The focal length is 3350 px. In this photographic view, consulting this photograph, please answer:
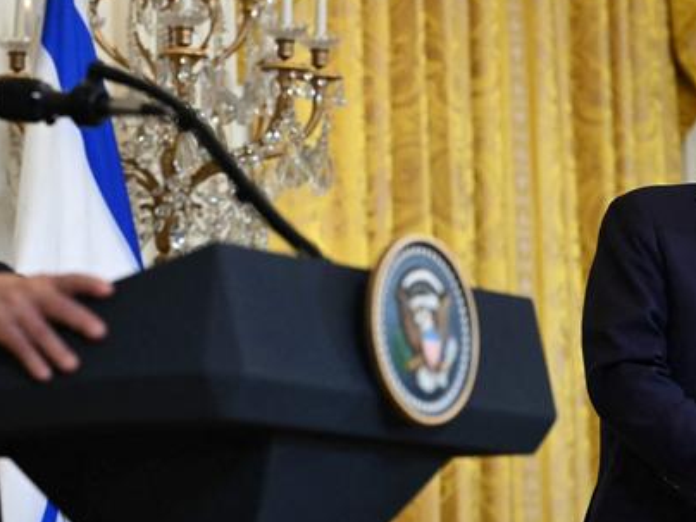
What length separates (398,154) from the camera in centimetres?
1084

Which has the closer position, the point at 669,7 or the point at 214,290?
the point at 214,290

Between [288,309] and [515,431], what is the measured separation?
59 cm

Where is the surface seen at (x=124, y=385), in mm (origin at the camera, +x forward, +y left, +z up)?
(3275, 218, -121)

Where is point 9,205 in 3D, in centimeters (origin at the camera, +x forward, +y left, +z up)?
(882, 89, 15)

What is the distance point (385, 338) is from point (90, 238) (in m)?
4.67

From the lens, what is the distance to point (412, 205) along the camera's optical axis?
35.5 ft

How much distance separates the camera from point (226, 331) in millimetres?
3239

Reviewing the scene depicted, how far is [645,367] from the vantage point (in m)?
6.53

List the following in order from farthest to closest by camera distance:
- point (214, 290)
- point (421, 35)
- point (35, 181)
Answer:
1. point (421, 35)
2. point (35, 181)
3. point (214, 290)

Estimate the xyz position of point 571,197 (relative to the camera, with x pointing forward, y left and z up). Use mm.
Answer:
(11806, -785, 224)

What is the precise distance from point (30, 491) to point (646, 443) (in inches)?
67.3

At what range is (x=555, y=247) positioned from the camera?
11.6m

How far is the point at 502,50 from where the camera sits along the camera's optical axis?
11526 millimetres

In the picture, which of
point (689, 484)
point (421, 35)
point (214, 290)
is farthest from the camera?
point (421, 35)

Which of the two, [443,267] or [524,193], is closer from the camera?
[443,267]

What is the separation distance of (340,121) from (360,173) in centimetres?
17

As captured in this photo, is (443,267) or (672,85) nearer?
(443,267)

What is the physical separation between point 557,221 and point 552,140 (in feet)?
0.94

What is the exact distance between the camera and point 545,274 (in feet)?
37.8

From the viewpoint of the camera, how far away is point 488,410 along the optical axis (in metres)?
3.81

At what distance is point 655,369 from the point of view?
258 inches

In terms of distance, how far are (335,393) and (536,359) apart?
655 mm
